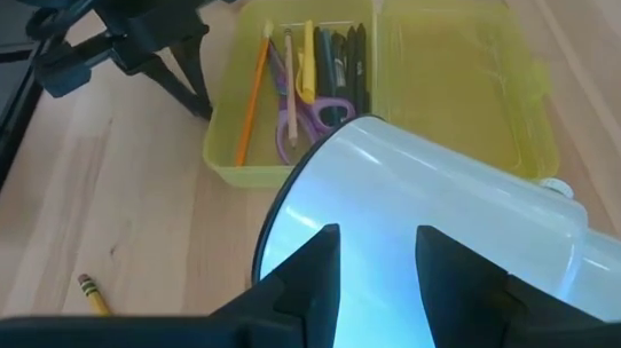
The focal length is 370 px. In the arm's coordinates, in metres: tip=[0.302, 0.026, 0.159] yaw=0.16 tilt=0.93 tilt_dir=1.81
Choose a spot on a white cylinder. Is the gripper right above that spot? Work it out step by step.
White cylinder: pixel (440, 194)
Spot straight below the gripper: (382, 263)
Error right in the picture: about 0.021 m
Error up in the picture: about 0.024 m
Picture right, in the arm's axes = (cos(yaw), sin(yaw)) = (cos(0.16), sin(0.16)) = (0.987, 0.159)
Picture up, in the arm's axes = (-sin(yaw), cos(yaw)) = (-0.159, 0.987)
Move = error right * picture right + error up * picture up = 0.021 * (0.987, 0.159) + 0.024 * (-0.159, 0.987) = (0.017, 0.027) m
New position = tip + move = (0.302, 0.026) + (0.017, 0.027) = (0.319, 0.053) m
Length of the move = sqrt(0.017^2 + 0.027^2) = 0.032 m
Lined up (within 0.02 m)? 0.032 >= 0.02, so no
